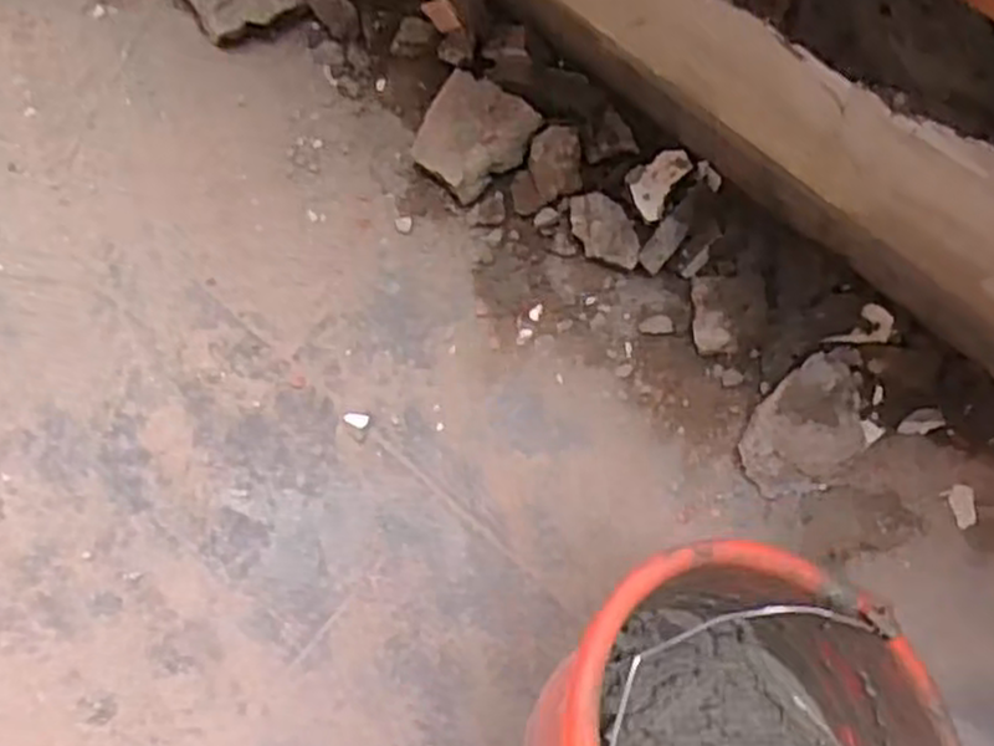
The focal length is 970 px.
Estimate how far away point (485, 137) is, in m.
0.700
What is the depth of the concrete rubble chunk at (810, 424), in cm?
67.4
